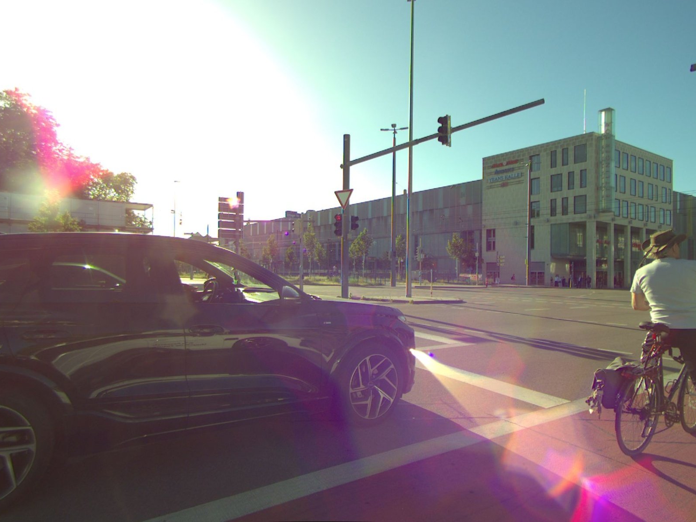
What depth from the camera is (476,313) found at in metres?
13.0

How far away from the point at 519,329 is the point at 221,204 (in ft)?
87.3

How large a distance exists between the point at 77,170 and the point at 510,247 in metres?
63.4

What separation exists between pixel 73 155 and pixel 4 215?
14365 mm

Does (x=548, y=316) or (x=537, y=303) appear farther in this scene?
(x=537, y=303)

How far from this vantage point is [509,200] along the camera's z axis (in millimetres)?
71544

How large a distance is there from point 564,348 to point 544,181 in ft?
216

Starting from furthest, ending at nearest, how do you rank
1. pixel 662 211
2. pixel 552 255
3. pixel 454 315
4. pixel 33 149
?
pixel 662 211, pixel 552 255, pixel 33 149, pixel 454 315

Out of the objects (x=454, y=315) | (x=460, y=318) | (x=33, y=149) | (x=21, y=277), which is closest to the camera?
(x=21, y=277)

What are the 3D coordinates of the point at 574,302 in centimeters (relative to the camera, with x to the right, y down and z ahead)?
(941, 169, 1838)

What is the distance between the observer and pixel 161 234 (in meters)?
3.18

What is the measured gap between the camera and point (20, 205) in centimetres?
3936

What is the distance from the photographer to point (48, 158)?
46.2m

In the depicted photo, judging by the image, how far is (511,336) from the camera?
9.18 metres

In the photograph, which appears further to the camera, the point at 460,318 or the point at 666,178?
the point at 666,178

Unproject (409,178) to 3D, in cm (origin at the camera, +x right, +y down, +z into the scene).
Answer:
(283, -370, 2013)

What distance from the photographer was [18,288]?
8.45 ft

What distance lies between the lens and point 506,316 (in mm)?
12732

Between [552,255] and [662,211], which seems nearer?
[552,255]

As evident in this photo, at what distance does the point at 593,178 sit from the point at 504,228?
14.2m

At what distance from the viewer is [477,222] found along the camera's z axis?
250 feet

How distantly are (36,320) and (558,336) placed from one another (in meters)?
9.37

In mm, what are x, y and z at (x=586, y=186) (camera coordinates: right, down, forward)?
(33501, -10085, 62501)
